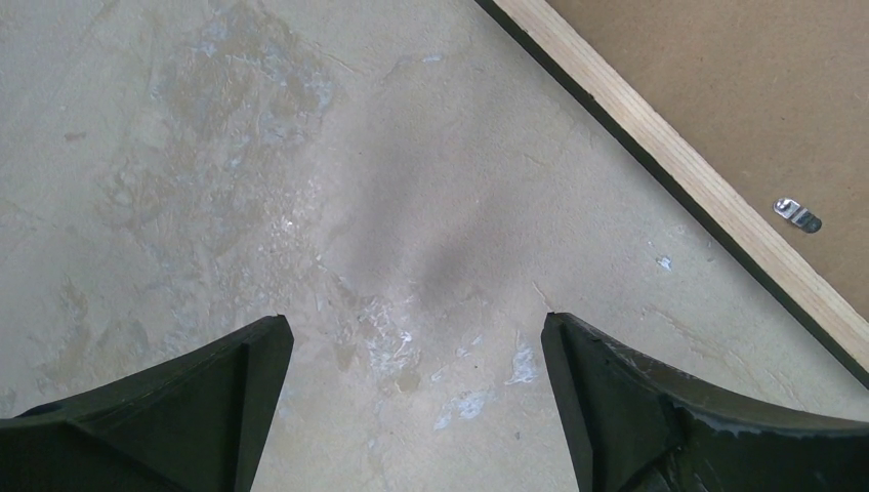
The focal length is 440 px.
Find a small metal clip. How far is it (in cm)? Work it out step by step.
Location: (788, 209)
Opposite edges: (777, 201), (819, 229)
Size in pixels = √((819 − 777)² + (229 − 201)²) = 50 px
Actual size ≈ 2.4 cm
Distance = focal length × actual size ÷ size in pixels = 440 × 2.4 ÷ 50 = 21.1 cm
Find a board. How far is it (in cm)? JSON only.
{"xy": [743, 222], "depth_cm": 19.1}
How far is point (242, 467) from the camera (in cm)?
11.3
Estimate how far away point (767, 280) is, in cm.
19.8
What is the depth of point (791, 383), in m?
0.221
